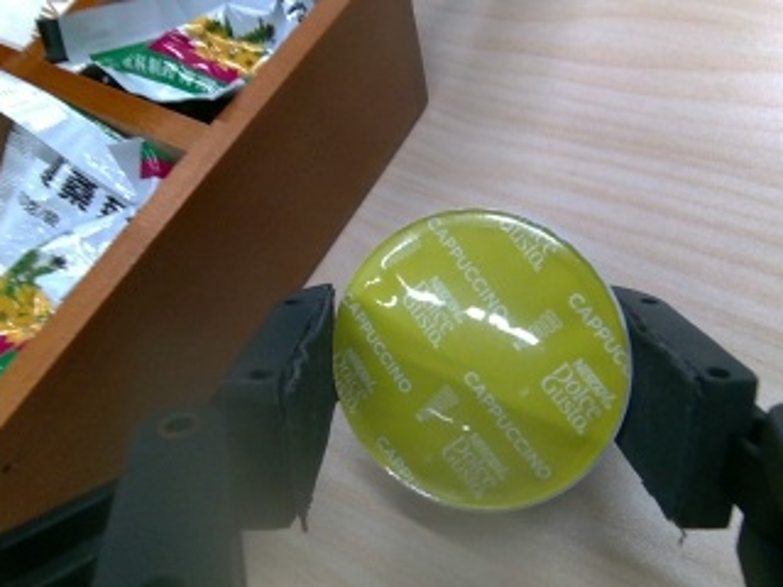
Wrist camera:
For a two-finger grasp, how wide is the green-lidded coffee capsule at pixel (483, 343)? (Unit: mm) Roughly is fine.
roughly 48 mm
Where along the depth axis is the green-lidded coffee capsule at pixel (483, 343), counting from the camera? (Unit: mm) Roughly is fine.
83 mm, roughly.
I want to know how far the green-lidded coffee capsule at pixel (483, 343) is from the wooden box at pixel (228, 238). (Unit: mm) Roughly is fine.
Around 61 mm, point to point.
